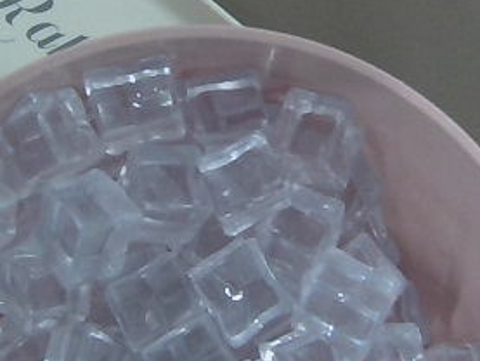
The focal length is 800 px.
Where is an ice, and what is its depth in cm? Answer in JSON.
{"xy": [238, 285], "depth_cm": 23.0}
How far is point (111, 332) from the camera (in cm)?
22.6
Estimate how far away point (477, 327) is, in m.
0.25
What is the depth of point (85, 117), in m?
0.22
